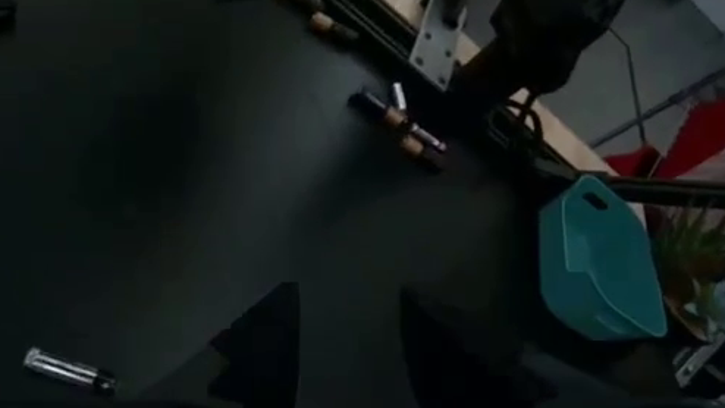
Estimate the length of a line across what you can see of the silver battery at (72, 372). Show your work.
Physical size ≈ 4.4 cm
Edges: (24, 356), (115, 387)
Size in the image = √((115 - 24)² + (387 - 356)²) = 96 px
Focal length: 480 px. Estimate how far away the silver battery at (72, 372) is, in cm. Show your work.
Distance = focal length × physical size / size in the image = 480 × 4.4 / 96 = 22.0 cm
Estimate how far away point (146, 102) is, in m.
0.318
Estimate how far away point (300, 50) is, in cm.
42.4
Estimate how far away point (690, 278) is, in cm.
44.1
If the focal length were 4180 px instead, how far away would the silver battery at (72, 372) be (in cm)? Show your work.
Distance = focal length × physical size / size in the image = 4180 × 4.4 / 96 = 191.6 cm
